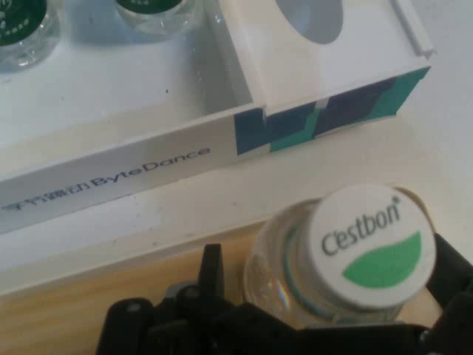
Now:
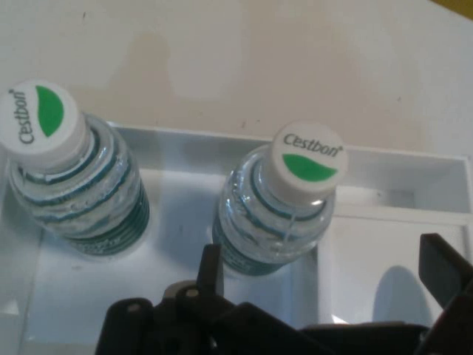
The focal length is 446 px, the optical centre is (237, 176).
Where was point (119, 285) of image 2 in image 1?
[50, 82]
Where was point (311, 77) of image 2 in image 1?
out of view
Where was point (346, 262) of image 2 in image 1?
out of view
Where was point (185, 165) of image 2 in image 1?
out of view
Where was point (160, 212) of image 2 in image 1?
[67, 13]
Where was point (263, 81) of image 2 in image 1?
out of view
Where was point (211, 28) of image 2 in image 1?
out of view
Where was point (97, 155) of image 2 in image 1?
out of view
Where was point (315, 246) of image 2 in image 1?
out of view
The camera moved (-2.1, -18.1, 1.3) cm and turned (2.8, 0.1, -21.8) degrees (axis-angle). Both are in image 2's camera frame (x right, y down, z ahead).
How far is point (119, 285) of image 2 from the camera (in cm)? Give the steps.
Same point in image 1: (50, 82)
Lens distortion: small
Corrected for the turn = (50, 82) rotated by (-2.8, -0.1, 21.8) degrees = (95, 42)
Disparity in y = 42 - 285 = -243 px
Pixels from centre = 42 - 176 = -134 px
Depth = (focal length * move down - pixels from centre * move ahead) / disparity = (446 * (-18.1) - (-134) * 1.3) / (-243) = (-8072.6 - (-174.2)) / (-243) = -7898.4 / (-243) = 32.5 cm
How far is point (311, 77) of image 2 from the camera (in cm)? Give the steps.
Same point in image 1: out of view, so can't triangulate
Depth by eye ≈ 41.3 cm
